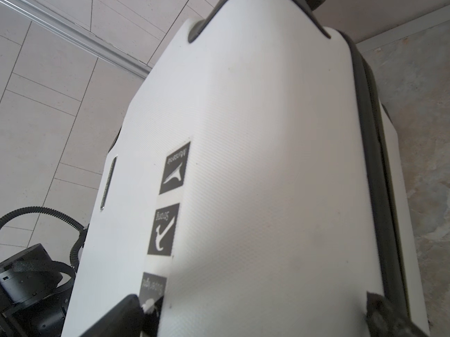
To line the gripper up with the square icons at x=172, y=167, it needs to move 37 mm to the left.
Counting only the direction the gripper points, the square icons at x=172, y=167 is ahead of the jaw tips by 45 mm.
